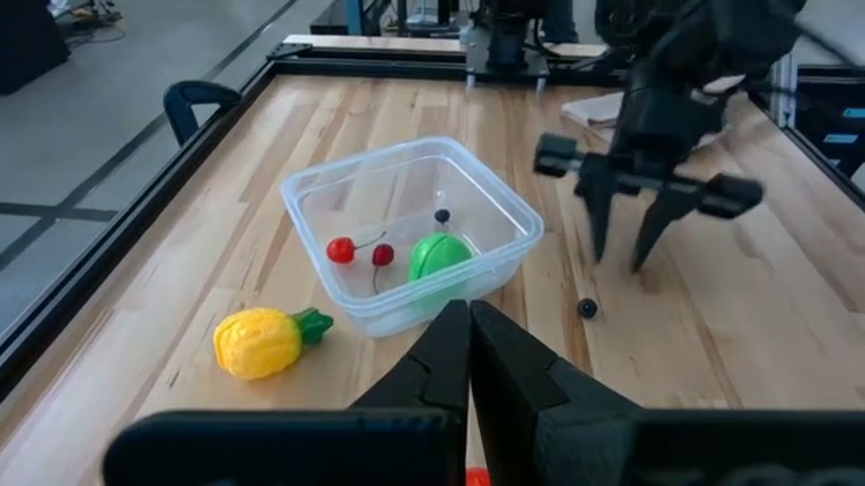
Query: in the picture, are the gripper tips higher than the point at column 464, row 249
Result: no
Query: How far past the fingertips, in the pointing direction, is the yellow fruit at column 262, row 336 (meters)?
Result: 0.155
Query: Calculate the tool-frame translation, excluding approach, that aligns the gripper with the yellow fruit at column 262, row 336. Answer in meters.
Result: 0.125 left and 0.100 down
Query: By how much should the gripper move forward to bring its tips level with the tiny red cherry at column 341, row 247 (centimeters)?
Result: 26.2
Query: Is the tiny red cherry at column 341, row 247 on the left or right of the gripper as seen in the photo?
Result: left
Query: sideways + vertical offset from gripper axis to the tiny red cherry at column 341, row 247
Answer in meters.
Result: 0.093 left and 0.075 down
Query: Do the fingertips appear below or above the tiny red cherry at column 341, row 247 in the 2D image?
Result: below
